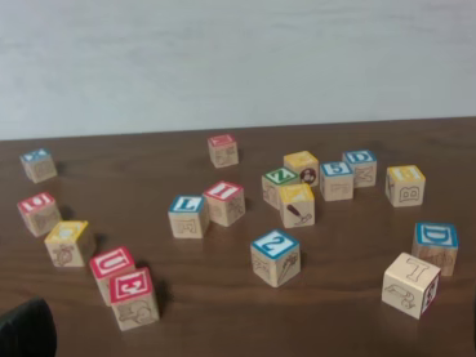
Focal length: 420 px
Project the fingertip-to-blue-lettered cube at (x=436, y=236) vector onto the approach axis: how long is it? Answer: Roughly 21.4 centimeters.
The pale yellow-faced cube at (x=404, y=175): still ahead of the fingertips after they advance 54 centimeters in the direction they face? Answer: Nope.
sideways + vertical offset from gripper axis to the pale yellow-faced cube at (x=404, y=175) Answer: Right by 14.2 centimeters, down by 9.6 centimeters.
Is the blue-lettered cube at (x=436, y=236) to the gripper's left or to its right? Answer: Right.
